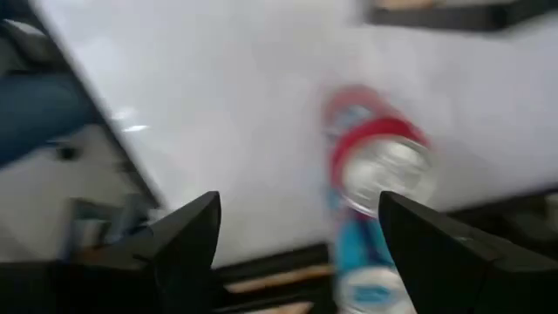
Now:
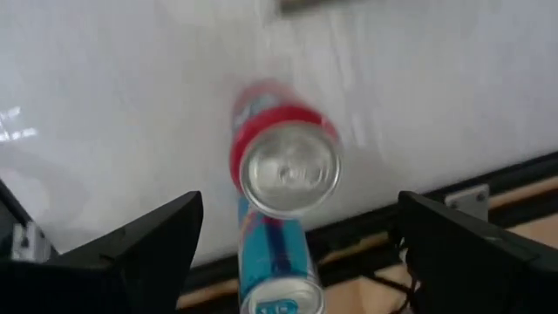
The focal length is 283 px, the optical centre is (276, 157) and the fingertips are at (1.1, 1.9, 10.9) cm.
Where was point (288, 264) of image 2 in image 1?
[378, 256]
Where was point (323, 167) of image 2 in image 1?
[415, 172]
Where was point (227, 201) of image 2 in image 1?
[316, 194]
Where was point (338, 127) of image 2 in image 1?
[427, 130]
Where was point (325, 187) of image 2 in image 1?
[417, 190]
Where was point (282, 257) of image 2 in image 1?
[372, 249]
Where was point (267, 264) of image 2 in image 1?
[360, 254]
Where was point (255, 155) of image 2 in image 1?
[352, 163]
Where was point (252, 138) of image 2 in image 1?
[349, 149]
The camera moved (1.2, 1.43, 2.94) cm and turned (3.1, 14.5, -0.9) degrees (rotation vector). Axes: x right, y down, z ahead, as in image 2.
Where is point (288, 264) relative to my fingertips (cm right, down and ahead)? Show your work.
Match in image 1: (378, 256)
Lens distortion: small, but the parallax is too slight for a reliable depth
Estimated depth ≈ 17.3 cm
Right of the camera = (x - centre x) × depth / focal length = (288 - 276) × 17.3 / 283 = 0.7 cm
Down from the camera = (y - centre y) × depth / focal length = (264 - 157) × 17.3 / 283 = 6.5 cm
Offset = (right, down, depth) - fingertips = (0.7, 6.5, 17.3) - (1.1, 1.9, 10.9) = (-0.4, 4.6, 6.4) cm
Between the fingers? no
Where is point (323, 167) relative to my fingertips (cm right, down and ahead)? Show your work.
Match in image 1: (415, 172)
Lens distortion: small
Without the rotation = (415, 172) rotated by (-3.1, -14.5, 0.9) degrees = (334, 187)
Parallax in y = 187 - 167 = 20 px
Pixels from centre = 187 - 157 = 30 px
Depth = (focal length × move down - pixels from centre × move ahead) / parallax = (283 × 1.43 - 30 × 2.94) / 20 = (404.69 - 88.2) / 20 = 316.49 / 20 = 15.8 cm
Right of the camera = (x - centre x) × depth / focal length = (323 - 276) × 15.8 / 283 = 2.6 cm
Down from the camera = (y - centre y) × depth / focal length = (167 - 157) × 15.8 / 283 = 0.6 cm
Offset = (right, down, depth) - fingertips = (2.6, 0.6, 15.8) - (1.1, 1.9, 10.9) = (1.5, -1.3, 4.9) cm
Between the fingers? no
